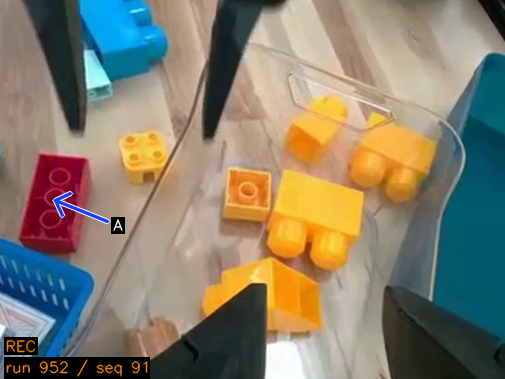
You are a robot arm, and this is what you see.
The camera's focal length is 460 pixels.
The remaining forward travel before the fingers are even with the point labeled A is 7.8 inches.
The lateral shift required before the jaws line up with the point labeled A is 6.5 inches to the left.
